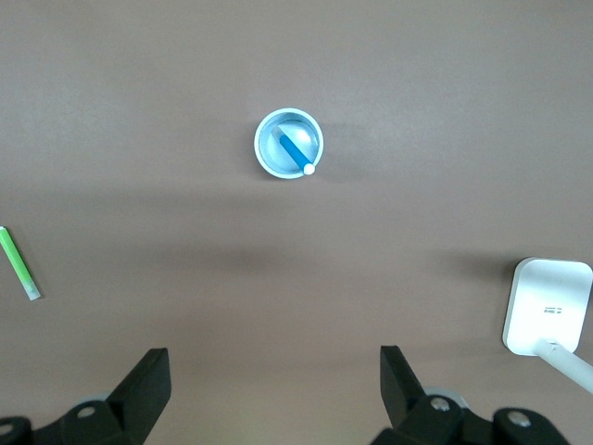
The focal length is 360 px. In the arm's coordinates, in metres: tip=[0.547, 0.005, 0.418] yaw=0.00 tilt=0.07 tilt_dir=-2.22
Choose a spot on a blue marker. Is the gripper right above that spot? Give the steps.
Blue marker: at (299, 158)
Where the gripper would land: (300, 216)
Error right in the image ≈ 0.002 m
Error up in the image ≈ 0.092 m
Image right, in the arm's axes = (cos(yaw), sin(yaw)) = (cos(0.00), sin(0.00)) = (1.000, 0.000)
Image up, in the arm's axes = (-sin(yaw), cos(yaw)) = (0.000, 1.000)
Move = error right · image right + error up · image up = 0.002 · (1.000, 0.000) + 0.092 · (0.000, 1.000) = (0.002, 0.092) m
New position = tip + move = (0.547, 0.005) + (0.002, 0.092) = (0.549, 0.097) m
Length of the move = √(0.002² + 0.092²) = 0.092 m
Lined up (within 0.02 m)? 0.092 ≥ 0.02, so no
